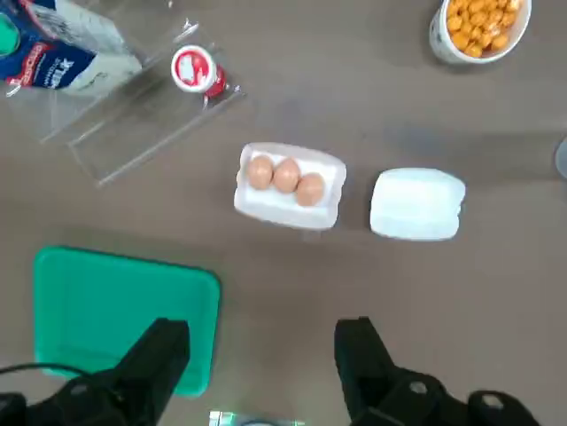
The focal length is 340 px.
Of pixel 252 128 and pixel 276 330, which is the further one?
pixel 276 330

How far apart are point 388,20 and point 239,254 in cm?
45.2

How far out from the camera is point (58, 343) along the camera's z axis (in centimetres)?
66.8

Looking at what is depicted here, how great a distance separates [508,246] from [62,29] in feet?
2.347

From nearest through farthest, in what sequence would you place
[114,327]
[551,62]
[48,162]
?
1. [551,62]
2. [48,162]
3. [114,327]

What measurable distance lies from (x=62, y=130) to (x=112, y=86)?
18.9 centimetres

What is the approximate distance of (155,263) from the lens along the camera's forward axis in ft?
2.047

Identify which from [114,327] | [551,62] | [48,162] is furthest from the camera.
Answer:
[114,327]

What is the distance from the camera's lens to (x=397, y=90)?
54.8 cm

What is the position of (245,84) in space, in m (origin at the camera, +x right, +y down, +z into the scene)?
(-0.065, -0.213, 0.552)

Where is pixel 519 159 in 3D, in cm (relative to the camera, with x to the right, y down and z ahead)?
(39.1, -9.6, 56.9)

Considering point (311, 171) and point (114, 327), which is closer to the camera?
point (311, 171)

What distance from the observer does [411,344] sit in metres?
0.657

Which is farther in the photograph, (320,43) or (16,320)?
(16,320)

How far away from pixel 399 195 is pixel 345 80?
0.211 meters

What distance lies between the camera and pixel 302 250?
2.021 ft

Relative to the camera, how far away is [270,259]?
24.48 inches

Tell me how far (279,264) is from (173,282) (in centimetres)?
20.0

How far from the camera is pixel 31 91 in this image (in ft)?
1.833

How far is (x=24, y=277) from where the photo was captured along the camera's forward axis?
643mm

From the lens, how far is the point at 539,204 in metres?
0.587

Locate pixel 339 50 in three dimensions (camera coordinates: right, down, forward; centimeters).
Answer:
(8.4, -26.2, 53.6)

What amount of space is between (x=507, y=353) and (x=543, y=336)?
2.86 inches
